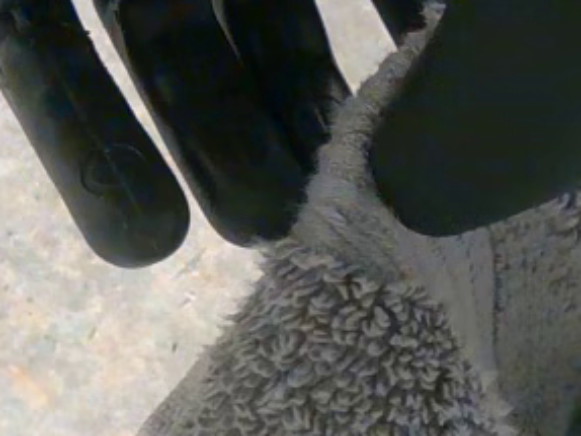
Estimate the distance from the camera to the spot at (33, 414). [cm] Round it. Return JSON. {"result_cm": 63}
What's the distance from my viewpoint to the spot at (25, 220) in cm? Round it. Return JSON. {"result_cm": 63}
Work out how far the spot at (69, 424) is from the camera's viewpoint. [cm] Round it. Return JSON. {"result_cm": 64}
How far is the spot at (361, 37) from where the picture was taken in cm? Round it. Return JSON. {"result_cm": 70}
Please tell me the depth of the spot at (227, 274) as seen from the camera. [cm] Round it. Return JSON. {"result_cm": 67}
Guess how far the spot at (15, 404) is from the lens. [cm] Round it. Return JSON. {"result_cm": 63}
